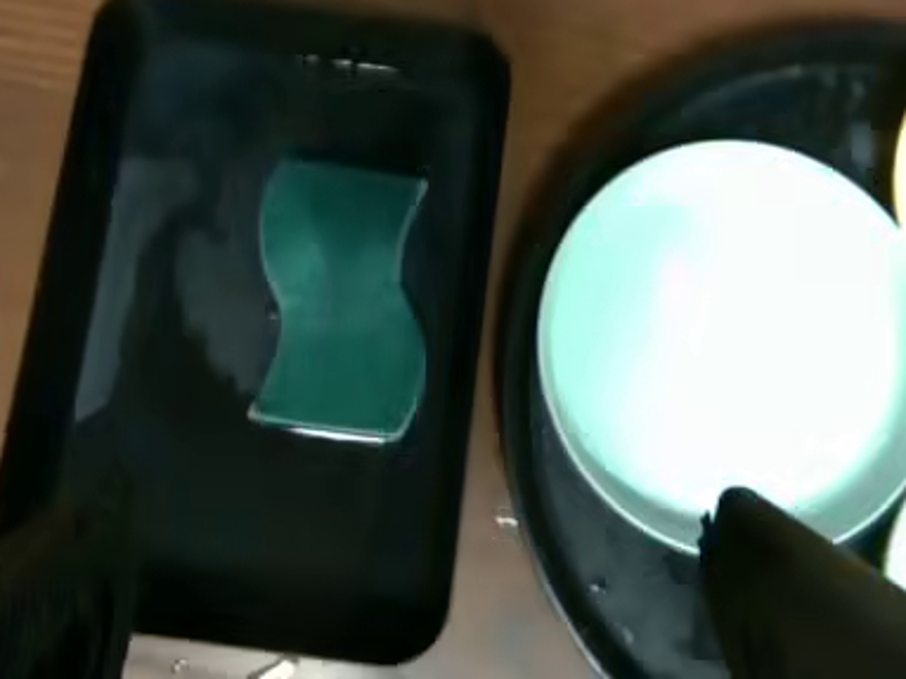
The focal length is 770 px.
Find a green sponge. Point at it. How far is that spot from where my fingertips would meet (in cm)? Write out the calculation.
Where the fingertips would meet: pixel (415, 528), depth ≈ 9.5 cm
Green sponge: pixel (341, 296), depth ≈ 33.5 cm
Forward = object depth − fingertip depth = 33.5 − 9.5 = 24.0 cm
Right of the fingertips ≈ -3.4 cm
Down from the fingertips ≈ -1.6 cm
Total distance = √(forward² + right² + down²) = √(24.0² + (-3.4)² + (-1.6)²) = 24.3 cm
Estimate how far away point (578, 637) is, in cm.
33.0
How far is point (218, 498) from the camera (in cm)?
34.4
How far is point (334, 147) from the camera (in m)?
0.372
